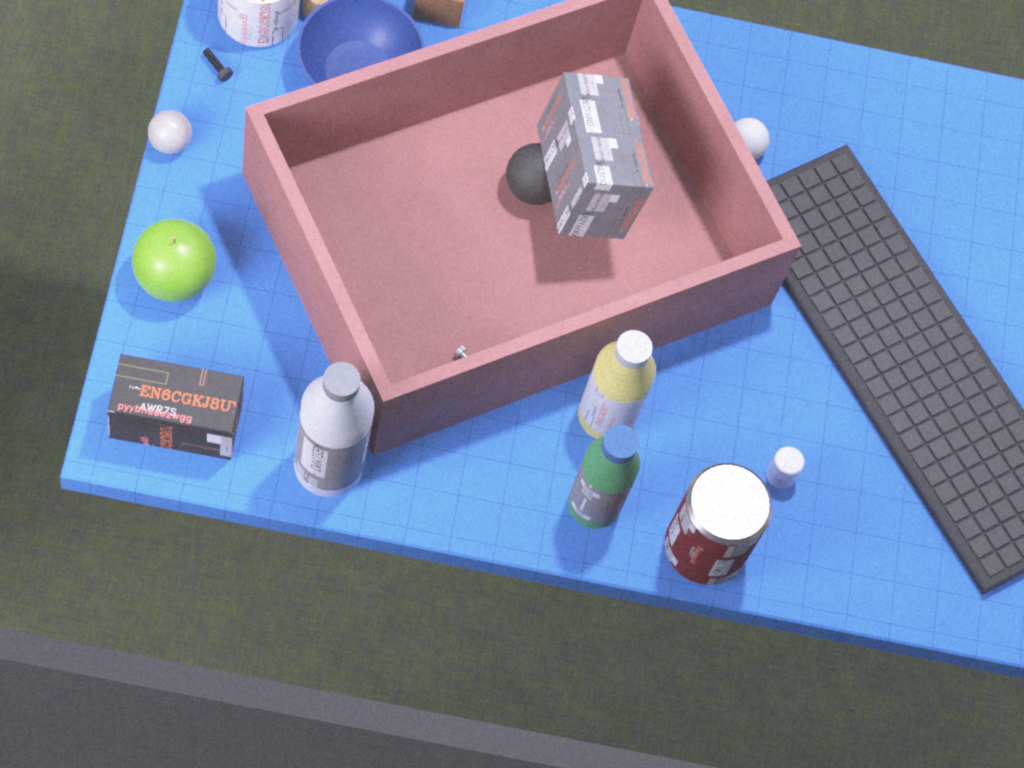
Depth to the bottle at pixel 605,478, please. Measure in m. Roughly is fine.

2.1

What is the distance between the camera and the ball at pixel 169,132? Measure in m. Roughly is fine.

2.2

I want to know how far the spot at pixel 358,30 is from the camera. Measure in m. Roughly is fine.

2.3

How far does the can at pixel 718,523 lie from the point of view of this shot? Measure in m. Roughly is fine.

2.1

Okay, how far behind the spot at pixel 740,483 does the spot at pixel 55,634 sit? Measure in m. Roughly is fine.

0.9

How far is the ball at pixel 169,132 away from the bottle at pixel 605,478? Measure in m. Roughly is fine.

0.5

